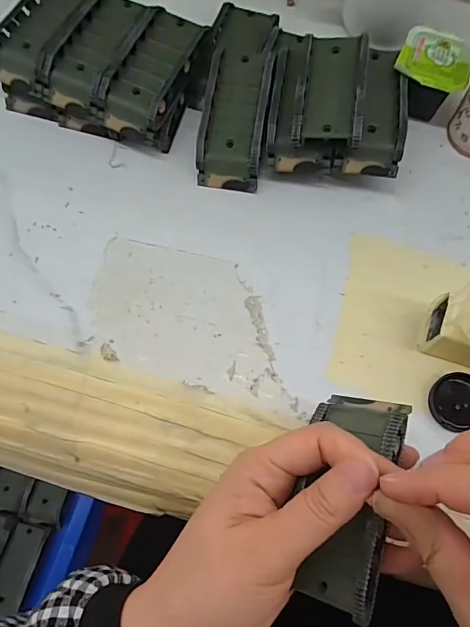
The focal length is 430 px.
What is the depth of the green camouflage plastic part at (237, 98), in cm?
31.4
